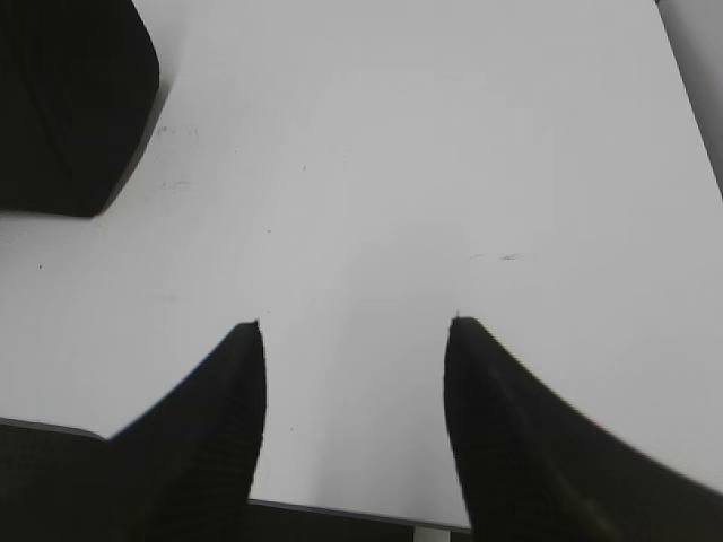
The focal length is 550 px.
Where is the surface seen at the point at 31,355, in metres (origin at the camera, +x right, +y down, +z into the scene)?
(-0.201, 0.063, 0.338)

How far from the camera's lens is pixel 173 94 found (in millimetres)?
465

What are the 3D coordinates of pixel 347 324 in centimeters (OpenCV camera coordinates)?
(-1.1, 4.8, 35.6)

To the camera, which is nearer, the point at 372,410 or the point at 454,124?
the point at 372,410

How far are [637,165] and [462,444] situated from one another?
39.9 cm

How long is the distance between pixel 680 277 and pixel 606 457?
0.36 metres

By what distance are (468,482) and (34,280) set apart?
0.35m

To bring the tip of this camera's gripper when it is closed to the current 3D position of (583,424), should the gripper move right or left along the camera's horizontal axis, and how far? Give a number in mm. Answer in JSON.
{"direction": "right", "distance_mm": 33}

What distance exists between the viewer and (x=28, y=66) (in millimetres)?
306

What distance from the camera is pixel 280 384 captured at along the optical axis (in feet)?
1.09

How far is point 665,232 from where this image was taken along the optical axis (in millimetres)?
405

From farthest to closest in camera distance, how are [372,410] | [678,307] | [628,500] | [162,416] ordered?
[678,307] > [372,410] > [162,416] > [628,500]

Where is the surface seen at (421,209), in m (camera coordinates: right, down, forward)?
(0.043, -0.030, 0.408)

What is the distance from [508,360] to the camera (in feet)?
0.32

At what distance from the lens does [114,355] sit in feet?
1.11

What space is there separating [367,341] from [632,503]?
0.960 ft

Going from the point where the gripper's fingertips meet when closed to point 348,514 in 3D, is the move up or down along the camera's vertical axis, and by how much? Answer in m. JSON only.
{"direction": "down", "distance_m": 0.115}

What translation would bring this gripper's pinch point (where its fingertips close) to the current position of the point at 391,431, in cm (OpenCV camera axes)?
(1.7, 7.9, 19.9)

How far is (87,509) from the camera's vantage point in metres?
0.06

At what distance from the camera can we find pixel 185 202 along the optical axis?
405 millimetres

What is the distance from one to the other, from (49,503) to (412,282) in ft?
1.05

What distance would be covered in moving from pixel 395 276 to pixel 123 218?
0.646ft

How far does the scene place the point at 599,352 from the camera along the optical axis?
35.1 cm

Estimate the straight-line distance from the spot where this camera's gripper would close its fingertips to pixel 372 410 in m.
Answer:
0.22

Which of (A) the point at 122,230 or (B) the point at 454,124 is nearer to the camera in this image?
(A) the point at 122,230

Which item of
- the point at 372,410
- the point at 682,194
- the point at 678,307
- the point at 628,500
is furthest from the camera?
the point at 682,194

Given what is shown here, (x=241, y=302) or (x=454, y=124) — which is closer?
(x=241, y=302)
